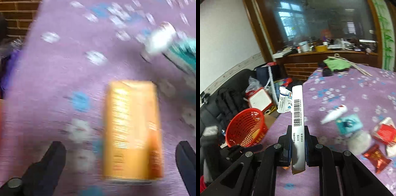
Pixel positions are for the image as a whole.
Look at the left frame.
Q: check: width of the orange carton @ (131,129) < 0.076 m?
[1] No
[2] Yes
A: 2
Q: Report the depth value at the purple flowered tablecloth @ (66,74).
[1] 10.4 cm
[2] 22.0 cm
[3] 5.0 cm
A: 2
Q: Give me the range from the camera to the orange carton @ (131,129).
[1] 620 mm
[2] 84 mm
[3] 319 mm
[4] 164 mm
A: 4
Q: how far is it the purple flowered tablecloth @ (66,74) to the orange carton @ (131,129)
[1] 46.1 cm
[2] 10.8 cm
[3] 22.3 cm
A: 2
